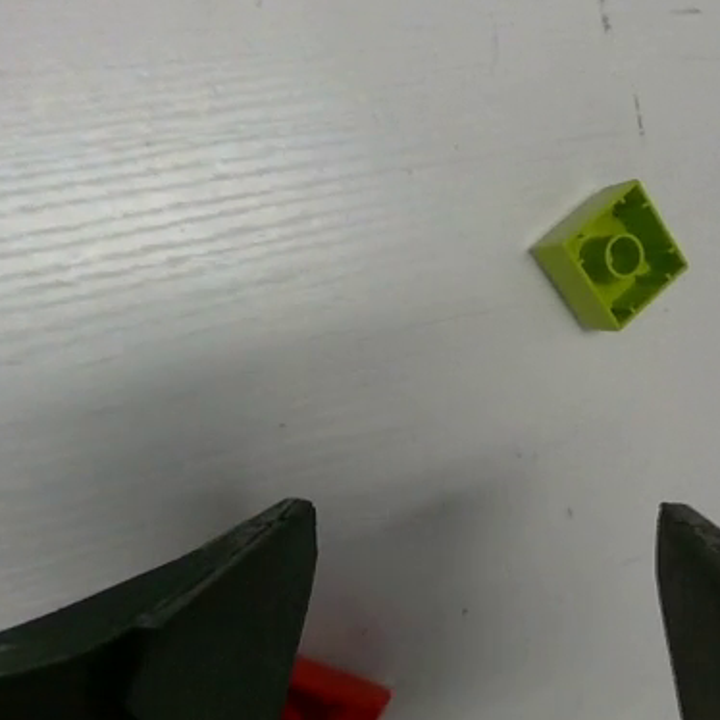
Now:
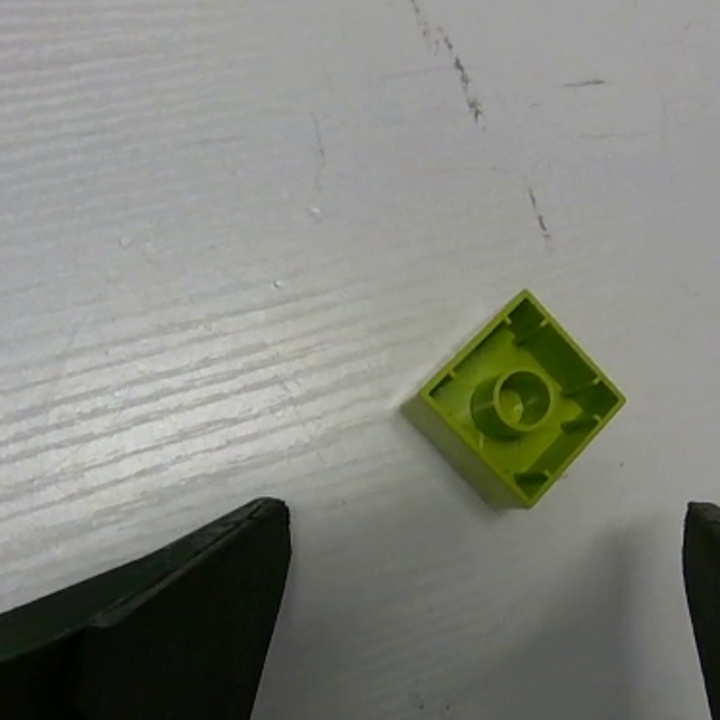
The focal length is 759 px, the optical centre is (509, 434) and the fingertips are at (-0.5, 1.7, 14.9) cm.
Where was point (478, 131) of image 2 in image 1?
[606, 42]
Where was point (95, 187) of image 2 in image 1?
[339, 54]
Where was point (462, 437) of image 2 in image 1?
[583, 277]
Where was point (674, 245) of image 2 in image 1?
out of view
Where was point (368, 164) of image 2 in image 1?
[527, 60]
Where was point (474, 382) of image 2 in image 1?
[586, 238]
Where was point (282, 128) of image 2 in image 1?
[470, 23]
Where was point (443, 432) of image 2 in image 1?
[565, 271]
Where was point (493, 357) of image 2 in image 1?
[604, 223]
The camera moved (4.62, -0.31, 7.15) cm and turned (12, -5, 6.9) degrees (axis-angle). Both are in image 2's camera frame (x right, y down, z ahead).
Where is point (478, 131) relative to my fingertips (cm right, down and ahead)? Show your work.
Same point in image 1: (606, 42)
Lens distortion: small
Corrected for the turn = (606, 42) rotated by (-12, 5, -6.9) degrees = (628, 211)
Shift in x = 628 - 478 = 150 px
Pixels from centre = 628 - 509 = 119 px
Depth = (focal length · move right - pixels from centre · move ahead) / shift = (759 · 4.62 - 119 · 7.15) / 150 = (3506.58 - 850.85) / 150 = 2655.73 / 150 = 17.7 cm
Right of the camera = (x - centre x) · depth / focal length = (478 - 509) · 17.7 / 759 = -0.7 cm
Down from the camera = (y - centre y) · depth / focal length = (131 - 434) · 17.7 / 759 = -7.1 cm
Offset = (right, down, depth) - fingertips = (-0.7, -7.1, 17.7) - (-0.5, 1.7, 14.9) = (-0.2, -8.8, 2.8) cm
Between the fingers? no
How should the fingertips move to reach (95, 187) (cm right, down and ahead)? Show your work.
Same point in image 1: (339, 54)
Lens distortion: small
Corrected for the turn = (339, 54) rotated by (-12, 5, -6.9) degrees = (386, 257)
Shift in x = 386 - 95 = 291 px
Pixels from centre = 386 - 509 = -123 px
Depth = (focal length · move right - pixels from centre · move ahead) / shift = (759 · 4.62 - (-123) · 7.15) / 291 = (3506.58 - (-879.45)) / 291 = 4386.03 / 291 = 15.1 cm
Right of the camera = (x - centre x) · depth / focal length = (95 - 509) · 15.1 / 759 = -8.2 cm
Down from the camera = (y - centre y) · depth / focal length = (187 - 434) · 15.1 / 759 = -4.9 cm
Offset = (right, down, depth) - fingertips = (-8.2, -4.9, 15.1) - (-0.5, 1.7, 14.9) = (-7.7, -6.6, 0.2) cm
Between the fingers? no
